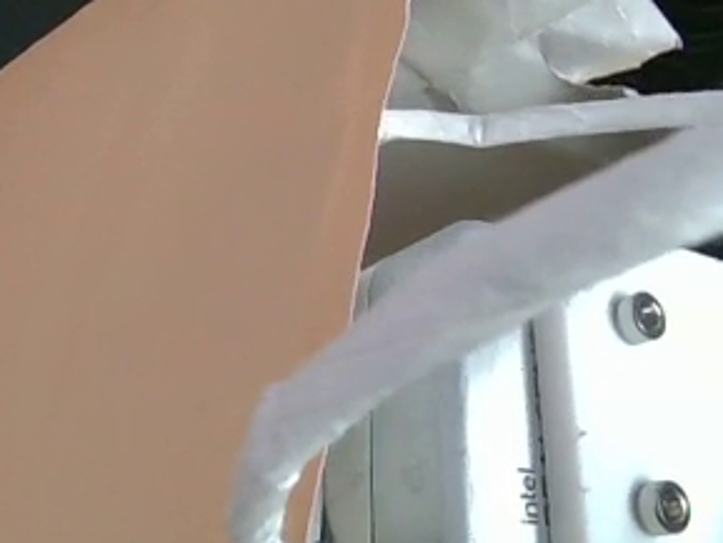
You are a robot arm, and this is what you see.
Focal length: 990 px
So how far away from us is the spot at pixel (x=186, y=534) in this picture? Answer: Its depth is about 11 cm.
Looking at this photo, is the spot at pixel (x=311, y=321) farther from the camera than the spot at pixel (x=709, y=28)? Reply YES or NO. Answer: NO
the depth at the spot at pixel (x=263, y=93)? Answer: It's about 14 cm away.
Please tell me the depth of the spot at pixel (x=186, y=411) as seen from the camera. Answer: Looks like 12 cm.
